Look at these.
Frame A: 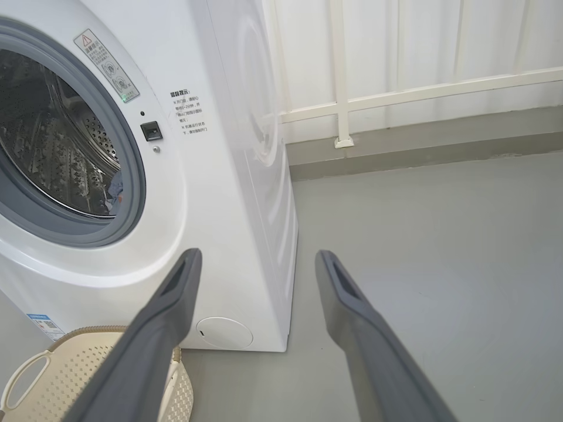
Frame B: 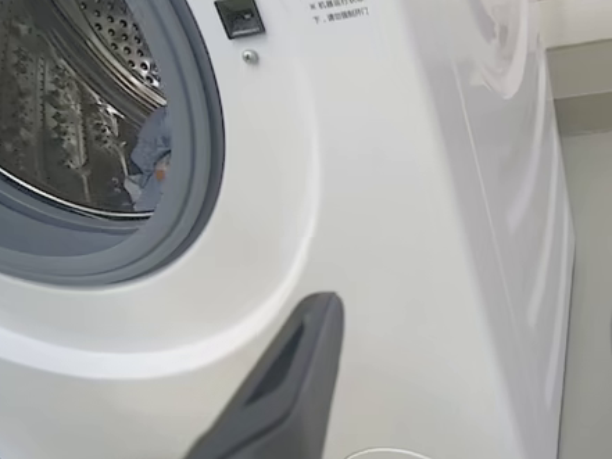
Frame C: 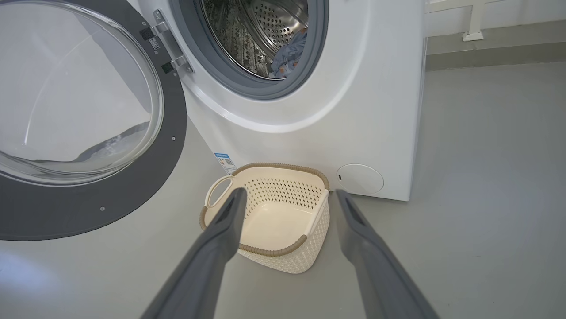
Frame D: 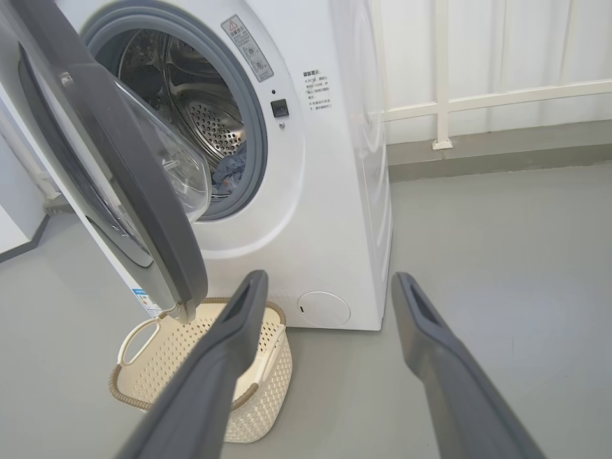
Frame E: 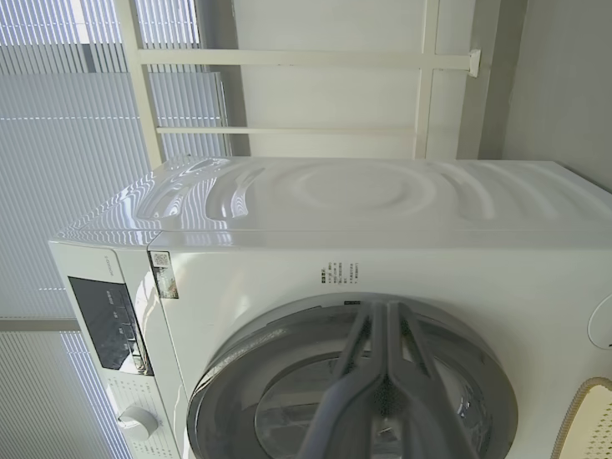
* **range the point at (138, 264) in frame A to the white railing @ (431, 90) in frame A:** 1.076 m.
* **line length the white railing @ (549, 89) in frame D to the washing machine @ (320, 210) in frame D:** 1.031 m.
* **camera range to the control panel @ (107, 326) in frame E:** 0.571 m.
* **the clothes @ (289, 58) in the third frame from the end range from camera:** 0.579 m.
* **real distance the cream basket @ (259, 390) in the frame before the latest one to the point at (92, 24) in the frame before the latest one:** 0.546 m.
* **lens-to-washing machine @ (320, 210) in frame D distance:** 0.474 m.
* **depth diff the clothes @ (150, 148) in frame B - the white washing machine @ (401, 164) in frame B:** 0.353 m.
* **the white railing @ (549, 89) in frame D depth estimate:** 0.983 m.
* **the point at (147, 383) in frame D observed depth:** 0.570 m.
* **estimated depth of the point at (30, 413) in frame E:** 1.982 m.
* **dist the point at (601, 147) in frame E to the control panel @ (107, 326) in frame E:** 0.828 m.
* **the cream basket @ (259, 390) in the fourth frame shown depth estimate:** 0.439 m.
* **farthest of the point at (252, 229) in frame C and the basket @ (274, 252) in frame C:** The point at (252, 229) in frame C.
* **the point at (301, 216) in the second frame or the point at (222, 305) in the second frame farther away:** The point at (222, 305) in the second frame.
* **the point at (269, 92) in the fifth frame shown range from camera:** 1.218 m.
